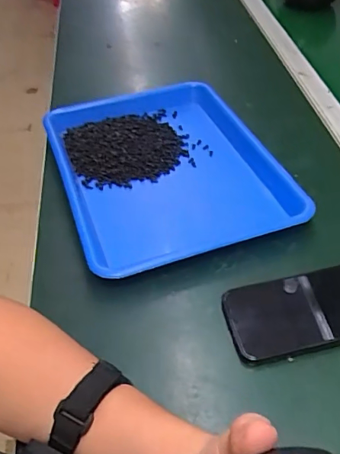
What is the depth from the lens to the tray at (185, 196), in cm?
59.3
